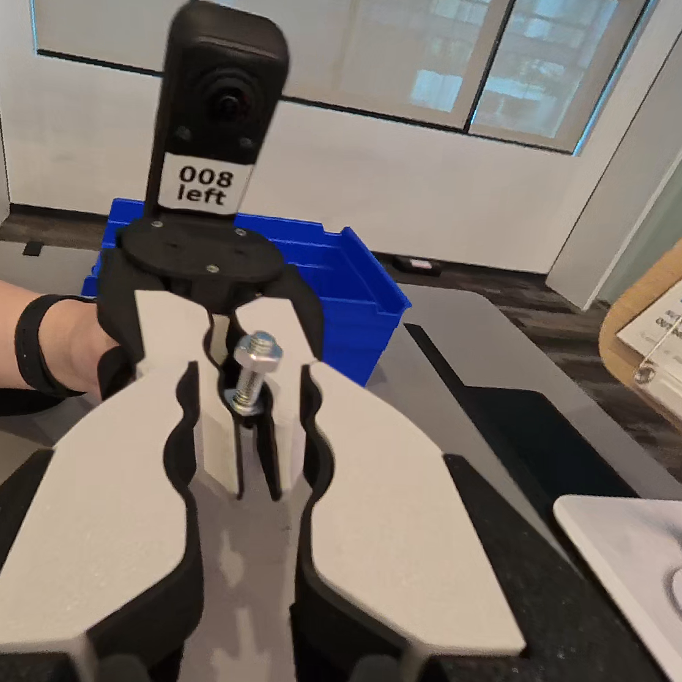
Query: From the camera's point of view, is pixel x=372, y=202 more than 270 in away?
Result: Nope.
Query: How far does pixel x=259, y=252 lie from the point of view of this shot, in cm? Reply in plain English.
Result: Along the camera's viewing axis, pixel x=259, y=252 is 22.9 cm out.
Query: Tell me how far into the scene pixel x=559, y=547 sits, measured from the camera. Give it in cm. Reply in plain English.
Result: Pixel x=559, y=547 sits 39.6 cm from the camera.
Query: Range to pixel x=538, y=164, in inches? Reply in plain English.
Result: From the viewpoint of this photo, pixel x=538, y=164 is 129.0 in away.
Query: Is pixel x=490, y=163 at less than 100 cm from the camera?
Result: Nope.
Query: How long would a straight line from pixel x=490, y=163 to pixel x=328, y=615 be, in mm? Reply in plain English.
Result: Measured point to point, pixel x=490, y=163 and pixel x=328, y=615 are 3369 mm apart.
